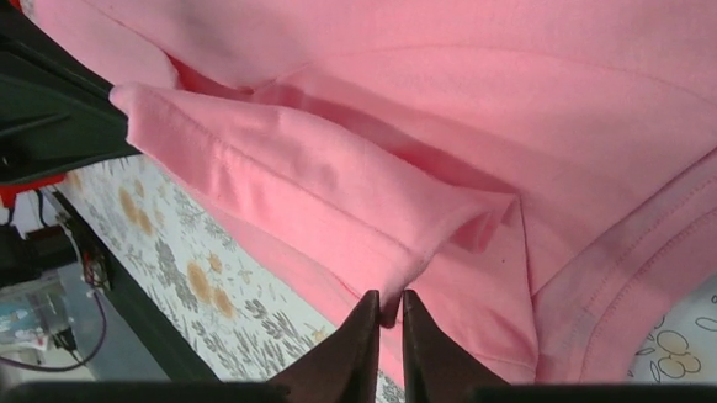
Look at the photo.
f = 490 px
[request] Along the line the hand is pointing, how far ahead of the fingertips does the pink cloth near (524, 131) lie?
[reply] 6.0 centimetres.
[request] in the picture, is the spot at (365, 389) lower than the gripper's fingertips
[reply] Yes.
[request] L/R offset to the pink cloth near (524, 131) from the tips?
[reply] Right by 4.8 centimetres.
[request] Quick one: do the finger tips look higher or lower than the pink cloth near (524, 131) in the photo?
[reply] Lower.
